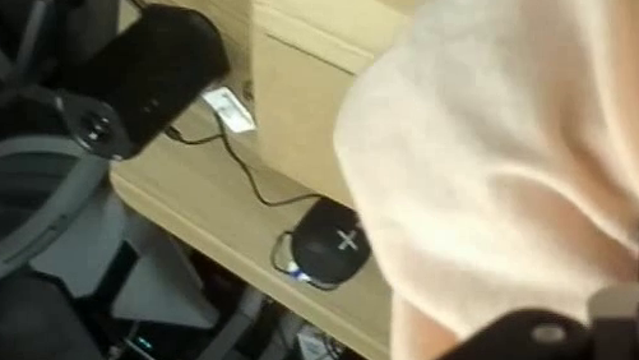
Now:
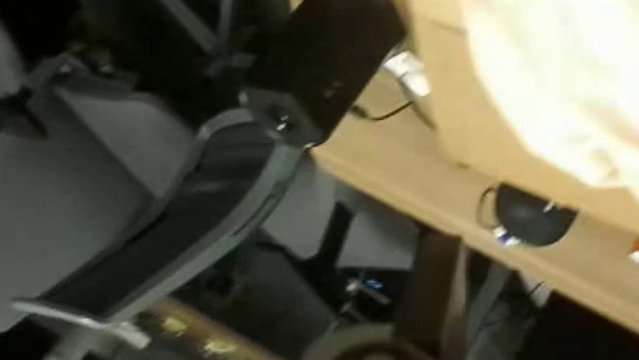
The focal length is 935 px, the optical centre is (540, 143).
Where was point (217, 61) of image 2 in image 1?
[8, 91]
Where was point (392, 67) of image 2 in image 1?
[210, 99]
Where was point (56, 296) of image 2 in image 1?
out of view
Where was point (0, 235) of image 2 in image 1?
out of view
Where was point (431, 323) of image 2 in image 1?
on the gripper
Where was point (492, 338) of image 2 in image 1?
out of view
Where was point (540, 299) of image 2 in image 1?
out of view
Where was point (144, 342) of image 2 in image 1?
out of view
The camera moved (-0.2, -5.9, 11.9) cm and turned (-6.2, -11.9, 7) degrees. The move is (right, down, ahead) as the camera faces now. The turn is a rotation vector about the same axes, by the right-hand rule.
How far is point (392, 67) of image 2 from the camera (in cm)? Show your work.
Match in image 1: (210, 99)
Lens distortion: small
With the camera's turn undone = (210, 99) rotated by (6.2, 11.9, -7) degrees = (405, 29)
Disparity in y = 29 − 67 = -38 px
Pixels from centre = 29 − 143 = -114 px
Depth = (focal length × move down − pixels from centre × move ahead) ÷ disparity = (935 × (-5.9) − (-114) × 11.9) ÷ (-38) = (-5516.5 − (-1356.6)) ÷ (-38) = -4159.9 ÷ (-38) = 109.5 cm
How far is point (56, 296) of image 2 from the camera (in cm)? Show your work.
Match in image 1: out of view, so can't triangulate
Depth by eye ≈ 182.0 cm
